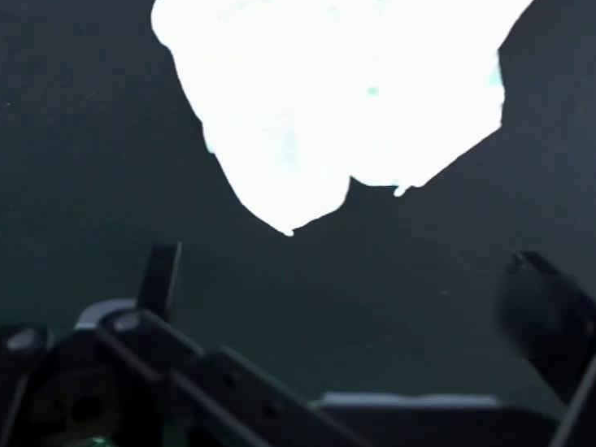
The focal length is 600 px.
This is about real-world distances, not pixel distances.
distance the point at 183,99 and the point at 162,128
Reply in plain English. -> distance from the point at 183,99 to the point at 162,128 is roughly 1.0 inches
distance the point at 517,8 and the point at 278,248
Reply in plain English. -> distance from the point at 517,8 to the point at 278,248 is roughly 8.2 inches
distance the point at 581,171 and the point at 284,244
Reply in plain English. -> distance from the point at 581,171 to the point at 284,244 is roughly 7.1 inches
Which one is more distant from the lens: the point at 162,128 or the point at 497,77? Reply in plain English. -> As for the point at 162,128 and the point at 497,77, the farther away is the point at 162,128.
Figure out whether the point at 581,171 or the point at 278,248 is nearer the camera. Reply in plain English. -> In this photo, of the point at 278,248 and the point at 581,171, the one closer to the camera is the point at 581,171.
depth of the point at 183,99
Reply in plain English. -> The point at 183,99 is at a depth of 13.7 inches.
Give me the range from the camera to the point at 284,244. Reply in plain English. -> The point at 284,244 is at a depth of 16.2 inches.
